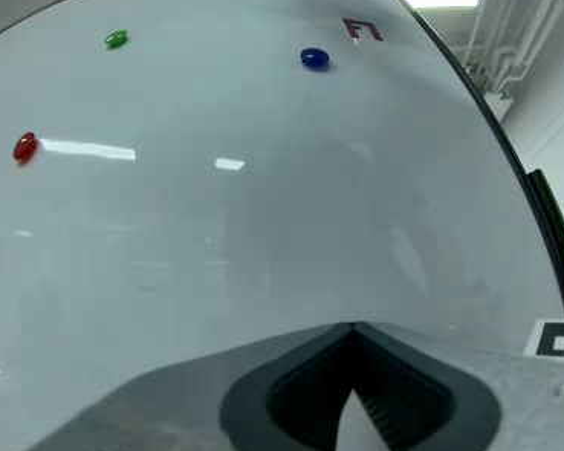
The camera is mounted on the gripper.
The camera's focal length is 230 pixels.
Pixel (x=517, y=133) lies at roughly 73 inches from the camera.
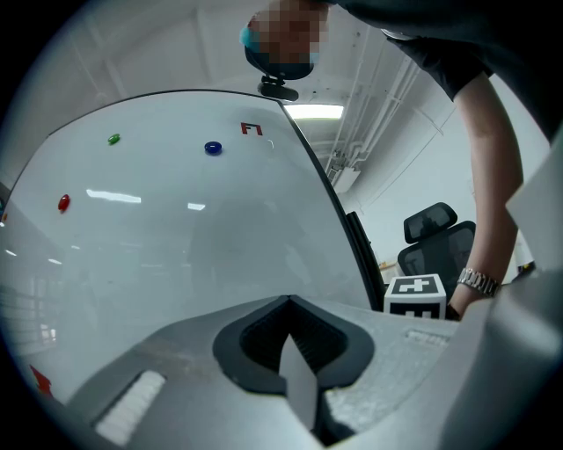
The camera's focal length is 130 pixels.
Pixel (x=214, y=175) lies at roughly 7 inches from the camera.
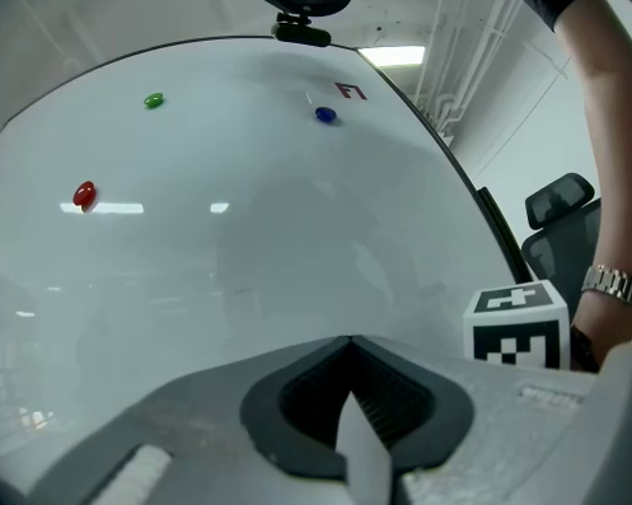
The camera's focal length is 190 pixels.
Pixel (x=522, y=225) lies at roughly 68 inches from the camera.
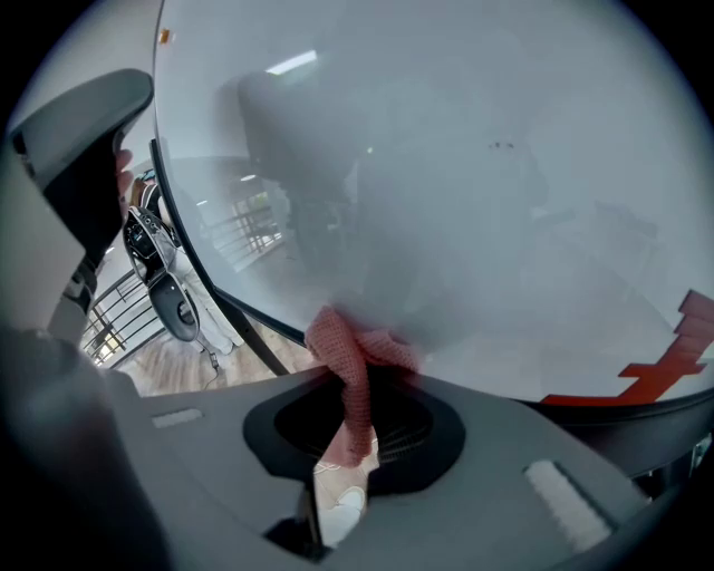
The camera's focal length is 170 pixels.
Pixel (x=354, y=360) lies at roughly 3 inches from the camera.
